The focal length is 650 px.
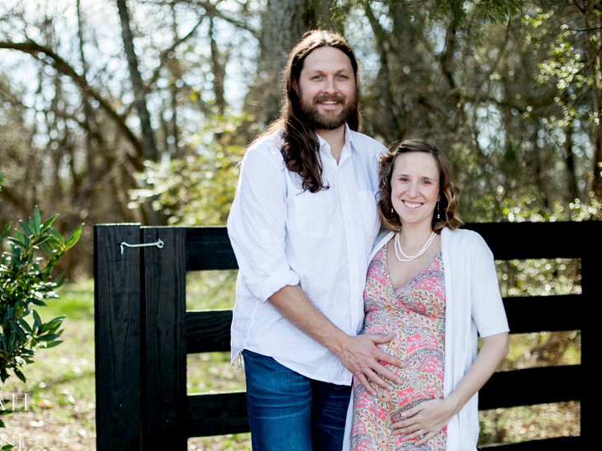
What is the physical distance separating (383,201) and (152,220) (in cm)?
796

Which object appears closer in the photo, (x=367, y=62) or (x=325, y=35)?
(x=325, y=35)

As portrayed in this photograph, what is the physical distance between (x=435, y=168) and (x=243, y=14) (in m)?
5.80

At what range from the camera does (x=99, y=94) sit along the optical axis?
10139mm

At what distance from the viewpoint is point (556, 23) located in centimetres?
416

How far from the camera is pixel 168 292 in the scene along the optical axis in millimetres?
2840

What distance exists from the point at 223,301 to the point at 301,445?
486cm

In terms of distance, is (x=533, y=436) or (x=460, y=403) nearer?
(x=460, y=403)

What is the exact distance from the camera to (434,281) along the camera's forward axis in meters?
2.35

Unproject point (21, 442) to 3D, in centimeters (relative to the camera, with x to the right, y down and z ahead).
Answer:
(-174, 135, 394)

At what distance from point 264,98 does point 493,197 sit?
242cm

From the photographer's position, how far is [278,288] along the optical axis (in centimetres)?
230

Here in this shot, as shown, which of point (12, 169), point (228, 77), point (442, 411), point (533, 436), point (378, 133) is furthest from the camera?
point (12, 169)

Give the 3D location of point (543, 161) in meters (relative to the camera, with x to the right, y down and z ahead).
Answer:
(2.18, -0.57, 6.06)

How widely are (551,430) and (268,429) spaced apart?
342 cm

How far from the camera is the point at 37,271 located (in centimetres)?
300

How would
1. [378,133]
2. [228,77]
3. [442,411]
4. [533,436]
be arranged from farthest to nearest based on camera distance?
[228,77], [378,133], [533,436], [442,411]

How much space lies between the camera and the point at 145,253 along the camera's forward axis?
2.81 m

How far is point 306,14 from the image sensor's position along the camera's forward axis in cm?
411

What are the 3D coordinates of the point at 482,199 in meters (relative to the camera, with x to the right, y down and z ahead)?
(1.40, -0.20, 5.15)

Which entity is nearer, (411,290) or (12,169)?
(411,290)

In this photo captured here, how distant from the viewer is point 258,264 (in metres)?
2.32

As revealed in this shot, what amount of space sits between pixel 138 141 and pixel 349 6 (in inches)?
307
